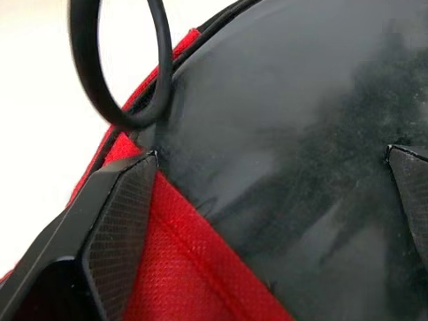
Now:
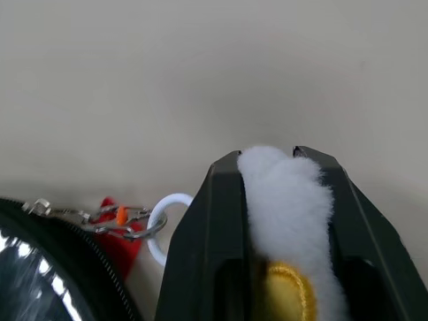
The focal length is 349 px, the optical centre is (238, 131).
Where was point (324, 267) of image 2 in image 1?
out of view
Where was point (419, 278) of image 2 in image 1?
on the gripper
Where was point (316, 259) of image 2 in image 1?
out of view
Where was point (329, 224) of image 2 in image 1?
on the gripper
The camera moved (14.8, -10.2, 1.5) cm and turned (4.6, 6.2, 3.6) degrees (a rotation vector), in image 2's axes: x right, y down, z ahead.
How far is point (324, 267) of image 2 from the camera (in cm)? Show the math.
Match in image 1: out of view, so can't triangulate
Estimated depth ≈ 6.2 cm
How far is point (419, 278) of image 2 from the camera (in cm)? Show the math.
Match in image 1: it moves with the camera, so can't triangulate
Estimated depth ≈ 5.7 cm
